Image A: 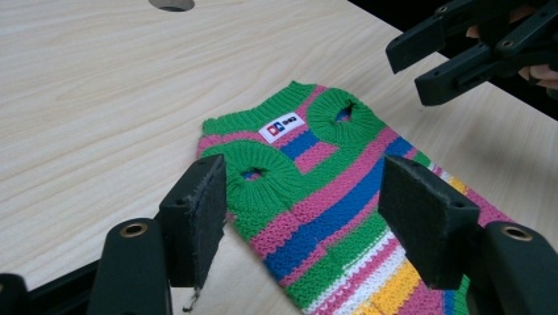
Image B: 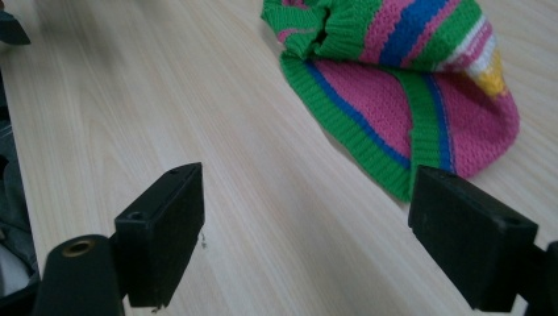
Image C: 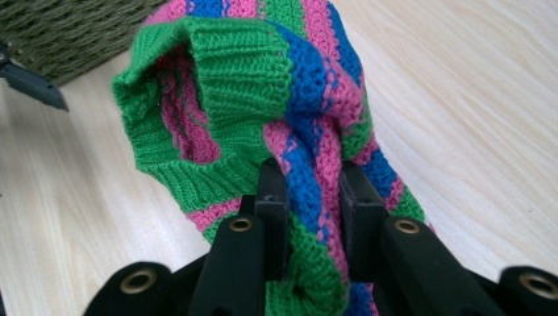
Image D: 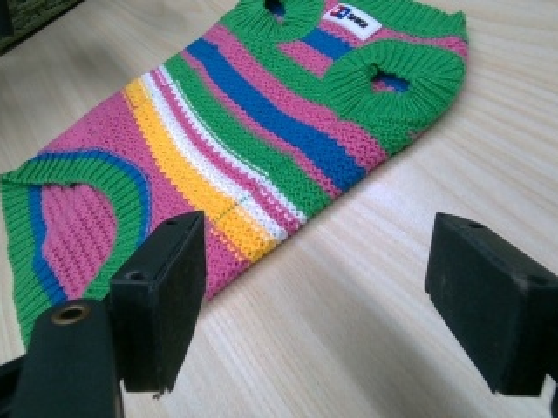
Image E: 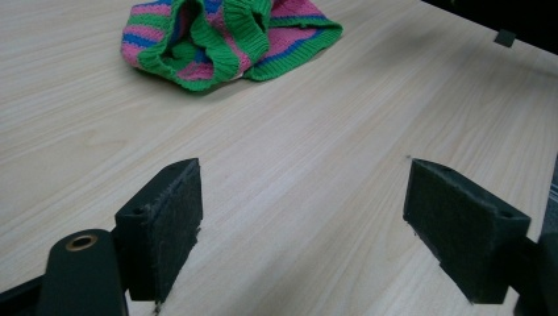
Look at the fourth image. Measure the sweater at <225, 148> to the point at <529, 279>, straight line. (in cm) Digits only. 15.7
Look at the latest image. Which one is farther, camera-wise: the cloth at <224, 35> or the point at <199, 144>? cloth at <224, 35>
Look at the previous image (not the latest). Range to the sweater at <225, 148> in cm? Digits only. 19.7
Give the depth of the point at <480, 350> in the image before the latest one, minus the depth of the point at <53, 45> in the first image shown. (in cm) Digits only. -16.0
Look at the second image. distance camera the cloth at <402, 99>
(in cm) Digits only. 19.2
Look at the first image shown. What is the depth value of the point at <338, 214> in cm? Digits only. 18.1
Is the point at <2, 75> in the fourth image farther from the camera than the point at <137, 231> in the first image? yes
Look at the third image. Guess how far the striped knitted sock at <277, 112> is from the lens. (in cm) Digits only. 8.5
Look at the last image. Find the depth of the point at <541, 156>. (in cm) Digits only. 23.1
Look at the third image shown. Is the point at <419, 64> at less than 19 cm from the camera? no
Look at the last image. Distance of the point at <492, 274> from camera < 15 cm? yes
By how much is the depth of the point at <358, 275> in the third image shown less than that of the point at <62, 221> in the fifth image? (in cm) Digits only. 7.1
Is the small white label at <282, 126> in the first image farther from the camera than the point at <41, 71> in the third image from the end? no
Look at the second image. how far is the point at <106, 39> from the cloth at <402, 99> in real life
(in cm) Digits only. 28.0
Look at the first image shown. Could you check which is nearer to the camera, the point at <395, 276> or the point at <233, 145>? point at <395, 276>
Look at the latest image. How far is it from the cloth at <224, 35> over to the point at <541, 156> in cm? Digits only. 27.8
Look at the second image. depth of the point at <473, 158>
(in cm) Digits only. 16.1
